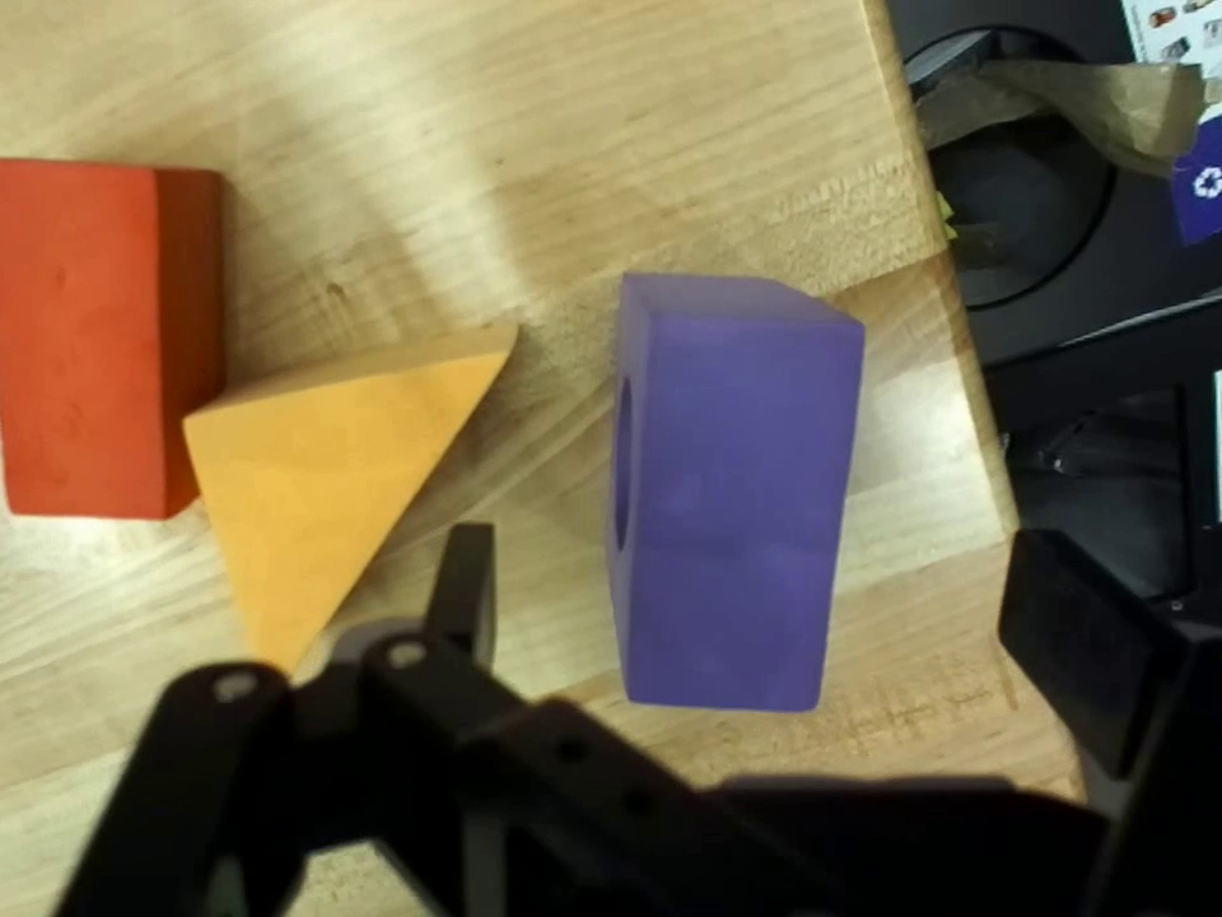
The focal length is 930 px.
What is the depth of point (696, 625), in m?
0.178
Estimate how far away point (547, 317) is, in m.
0.239
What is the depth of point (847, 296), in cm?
23.7
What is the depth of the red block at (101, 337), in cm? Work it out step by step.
True size ≈ 7.5 cm
Opposite edges: (101, 165), (103, 516)
Size in the image = sqrt((103 - 101)^2 + (516 - 165)^2) = 351 px
Depth = focal length * true size / size in the image = 930 * 7.5 / 351 = 19.9 cm
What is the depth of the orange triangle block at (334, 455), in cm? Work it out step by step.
True size ≈ 4.7 cm
Opposite edges: (236, 388), (407, 505)
Size in the image = sqrt((407 - 236)^2 + (505 - 388)^2) = 207 px
Depth = focal length * true size / size in the image = 930 * 4.7 / 207 = 21.1 cm
